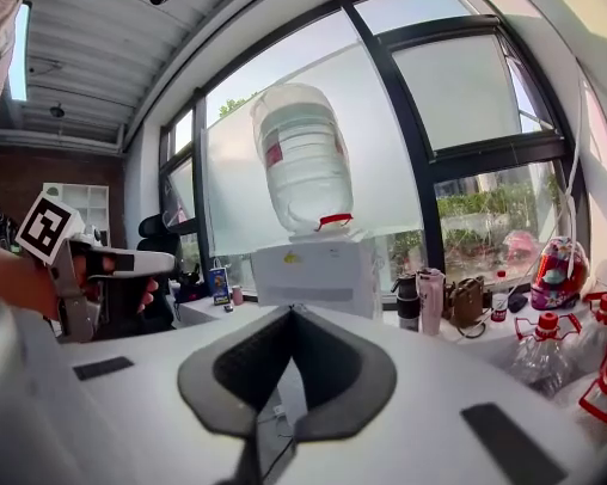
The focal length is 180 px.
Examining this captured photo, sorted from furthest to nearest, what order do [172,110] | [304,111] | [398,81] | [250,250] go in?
[172,110] → [250,250] → [398,81] → [304,111]

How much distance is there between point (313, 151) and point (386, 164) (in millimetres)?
607

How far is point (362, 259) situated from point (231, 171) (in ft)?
4.439

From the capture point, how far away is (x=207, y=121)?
56.60 inches

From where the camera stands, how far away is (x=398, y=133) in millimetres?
776

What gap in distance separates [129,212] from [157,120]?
4.448 feet

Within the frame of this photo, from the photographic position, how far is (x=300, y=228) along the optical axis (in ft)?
1.517

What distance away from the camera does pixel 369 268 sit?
40.4 cm

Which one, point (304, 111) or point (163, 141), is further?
point (163, 141)

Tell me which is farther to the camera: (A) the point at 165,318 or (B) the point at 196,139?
(B) the point at 196,139

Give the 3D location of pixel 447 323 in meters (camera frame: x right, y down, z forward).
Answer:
(0.614, 0.361, 0.651)

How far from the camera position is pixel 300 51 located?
2.977 feet

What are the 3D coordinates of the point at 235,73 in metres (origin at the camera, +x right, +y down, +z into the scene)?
(-0.625, -1.579, 1.197)

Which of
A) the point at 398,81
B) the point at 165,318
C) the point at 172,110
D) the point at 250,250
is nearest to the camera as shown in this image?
the point at 398,81

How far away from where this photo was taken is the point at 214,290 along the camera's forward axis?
1.299 meters

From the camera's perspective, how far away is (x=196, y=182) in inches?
56.57

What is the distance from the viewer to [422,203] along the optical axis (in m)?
0.717

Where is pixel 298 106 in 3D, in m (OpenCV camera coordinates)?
(-0.010, -0.371, 0.414)

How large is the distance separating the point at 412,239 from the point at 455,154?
1.497 ft

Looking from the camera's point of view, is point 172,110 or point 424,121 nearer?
point 424,121

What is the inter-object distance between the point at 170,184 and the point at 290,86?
2.217 meters

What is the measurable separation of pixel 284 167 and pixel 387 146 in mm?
689

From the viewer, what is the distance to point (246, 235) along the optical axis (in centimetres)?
134.4
